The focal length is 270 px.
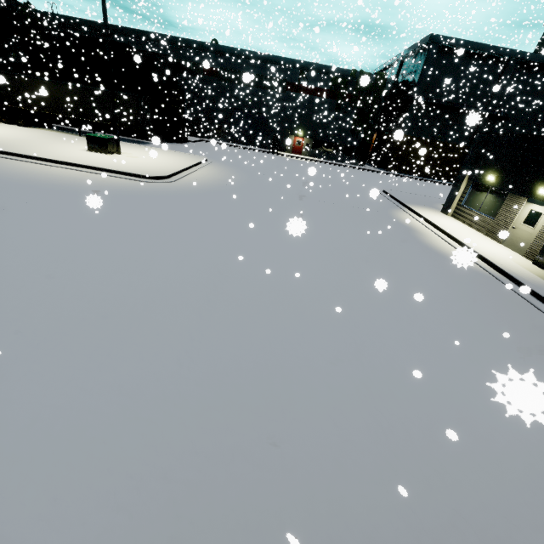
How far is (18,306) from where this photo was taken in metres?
5.15

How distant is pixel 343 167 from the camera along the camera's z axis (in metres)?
36.8

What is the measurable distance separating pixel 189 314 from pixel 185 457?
2.84 metres

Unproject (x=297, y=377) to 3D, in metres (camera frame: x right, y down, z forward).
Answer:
(0.43, 1.83, 4.71)

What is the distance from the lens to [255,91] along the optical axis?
119 ft

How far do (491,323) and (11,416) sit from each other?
10081mm

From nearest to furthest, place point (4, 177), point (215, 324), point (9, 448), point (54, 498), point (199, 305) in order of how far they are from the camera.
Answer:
point (54, 498) < point (9, 448) < point (215, 324) < point (199, 305) < point (4, 177)

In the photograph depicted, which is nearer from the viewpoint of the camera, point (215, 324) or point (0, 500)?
point (0, 500)

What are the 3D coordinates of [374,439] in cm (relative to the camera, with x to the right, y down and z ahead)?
(149, 244, 396)

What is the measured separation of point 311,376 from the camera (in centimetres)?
480

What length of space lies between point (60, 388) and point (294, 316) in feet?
14.1

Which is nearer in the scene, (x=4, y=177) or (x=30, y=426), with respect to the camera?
(x=30, y=426)

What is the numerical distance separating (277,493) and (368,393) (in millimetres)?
2239

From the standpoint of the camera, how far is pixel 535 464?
4027 mm

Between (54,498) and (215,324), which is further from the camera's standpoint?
(215,324)

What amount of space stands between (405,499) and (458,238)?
13.3 metres

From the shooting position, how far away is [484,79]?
3481 cm

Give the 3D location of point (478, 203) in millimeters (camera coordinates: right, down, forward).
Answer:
(12084, -4011, 15945)

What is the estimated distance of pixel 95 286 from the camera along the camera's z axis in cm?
606

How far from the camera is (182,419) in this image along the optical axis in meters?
3.77

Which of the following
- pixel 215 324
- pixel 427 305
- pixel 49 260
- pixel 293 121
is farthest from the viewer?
pixel 293 121

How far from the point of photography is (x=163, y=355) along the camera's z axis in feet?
15.3

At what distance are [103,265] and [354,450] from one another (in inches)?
264
